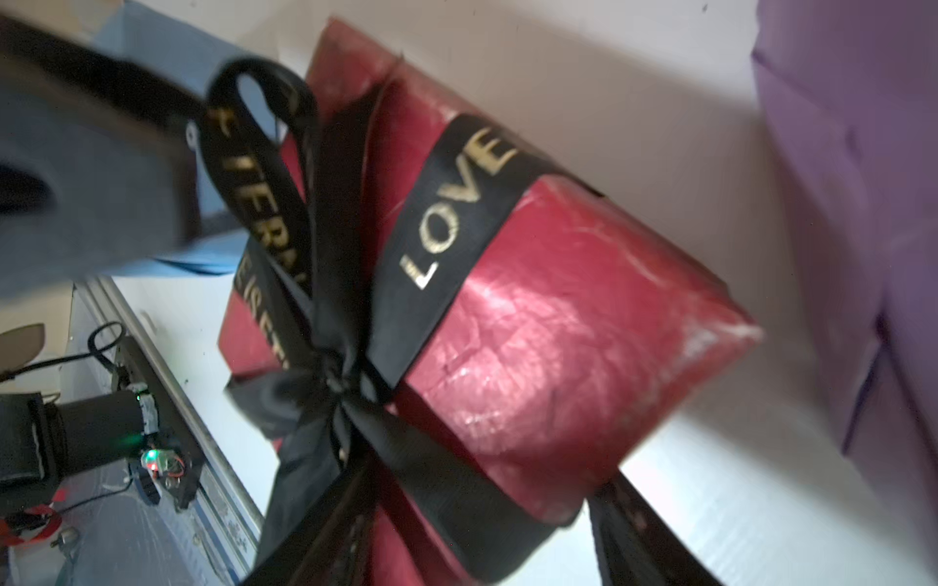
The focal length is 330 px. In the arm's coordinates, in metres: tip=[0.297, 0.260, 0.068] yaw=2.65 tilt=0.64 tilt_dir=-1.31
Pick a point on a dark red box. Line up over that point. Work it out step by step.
Dark red box: pixel (558, 329)
Spot straight below the gripper: (541, 403)
Offset right in the picture: about 0.026 m
Offset up in the picture: about 0.042 m
Picture right, in the arm's axes = (cos(yaw), sin(yaw)) = (cos(2.65), sin(2.65)) = (-0.882, 0.472)
Picture up, in the arm's axes = (-sin(yaw), cos(yaw)) = (-0.472, -0.882)
Move = offset right * picture right + offset up * picture up = 0.026 * (-0.882, 0.472) + 0.042 * (-0.472, -0.882) = (-0.043, -0.025) m
New position = tip + move = (0.297, 0.260) + (-0.043, -0.025) = (0.254, 0.235) m
Distance to move = sqrt((-0.043)^2 + (-0.025)^2) = 0.050 m
Lined up before the move (within 0.02 m)? 0.050 >= 0.02, so no
